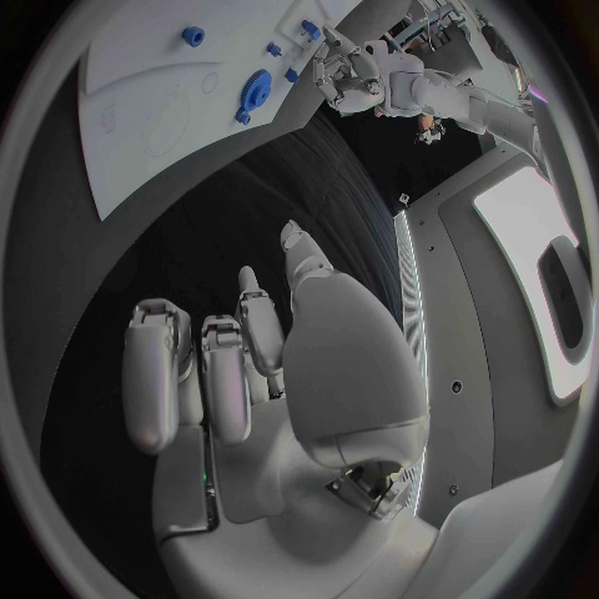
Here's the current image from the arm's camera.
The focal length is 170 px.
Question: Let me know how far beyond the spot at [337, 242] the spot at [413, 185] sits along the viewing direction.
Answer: about 120 centimetres

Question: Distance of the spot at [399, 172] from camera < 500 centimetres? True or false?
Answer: true

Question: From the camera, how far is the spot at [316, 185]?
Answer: about 108 centimetres

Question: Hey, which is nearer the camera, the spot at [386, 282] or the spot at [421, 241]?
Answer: the spot at [386, 282]

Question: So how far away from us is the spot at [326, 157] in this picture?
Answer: about 136 centimetres

